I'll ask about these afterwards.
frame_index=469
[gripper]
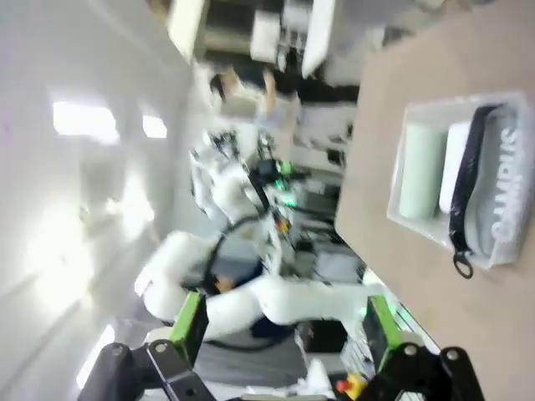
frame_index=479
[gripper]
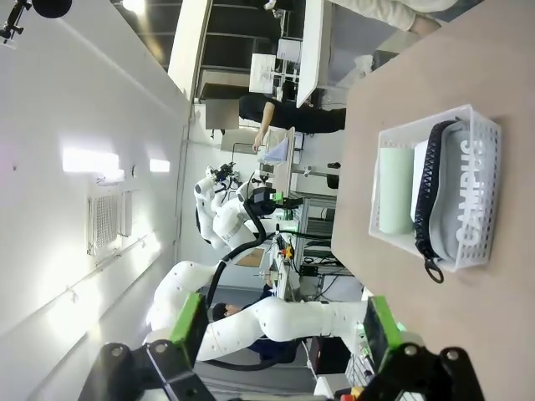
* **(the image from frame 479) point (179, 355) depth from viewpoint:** 9.6 cm
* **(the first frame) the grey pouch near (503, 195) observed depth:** 21.4 cm
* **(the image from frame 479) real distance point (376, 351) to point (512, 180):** 27.7 cm
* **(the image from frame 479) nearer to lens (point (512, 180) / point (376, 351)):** point (376, 351)
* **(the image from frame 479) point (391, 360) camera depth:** 8.5 cm
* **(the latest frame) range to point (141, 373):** 9.2 cm
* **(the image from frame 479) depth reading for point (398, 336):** 9.6 cm
